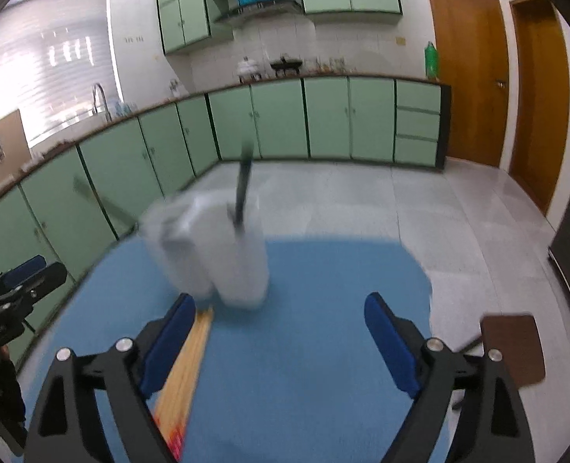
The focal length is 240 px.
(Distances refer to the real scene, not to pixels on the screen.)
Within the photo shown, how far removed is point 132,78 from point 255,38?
4.245 feet

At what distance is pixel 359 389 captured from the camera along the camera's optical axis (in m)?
0.191

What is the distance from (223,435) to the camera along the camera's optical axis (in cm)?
16.1

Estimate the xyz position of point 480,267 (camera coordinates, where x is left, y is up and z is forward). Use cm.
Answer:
(-95.2, -17.2, 87.5)

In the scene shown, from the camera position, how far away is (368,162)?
1.890 meters

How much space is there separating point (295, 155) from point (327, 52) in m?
1.113

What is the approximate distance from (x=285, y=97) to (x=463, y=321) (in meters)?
1.925

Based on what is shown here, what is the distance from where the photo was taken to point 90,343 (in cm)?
24.0

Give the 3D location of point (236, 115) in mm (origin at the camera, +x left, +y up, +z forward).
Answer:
(435, 1060, 1979)

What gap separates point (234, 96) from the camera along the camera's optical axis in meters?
1.870

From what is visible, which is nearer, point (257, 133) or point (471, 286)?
point (471, 286)

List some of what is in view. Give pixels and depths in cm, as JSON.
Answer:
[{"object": "chopsticks", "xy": [185, 364], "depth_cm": 22.4}]

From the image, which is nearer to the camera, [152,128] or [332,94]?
[152,128]

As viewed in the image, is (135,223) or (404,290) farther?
(135,223)

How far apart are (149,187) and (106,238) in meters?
0.482

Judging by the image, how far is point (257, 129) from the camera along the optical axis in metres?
2.015

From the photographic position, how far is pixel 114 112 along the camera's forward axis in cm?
148.7

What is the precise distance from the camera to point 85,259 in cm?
106.7
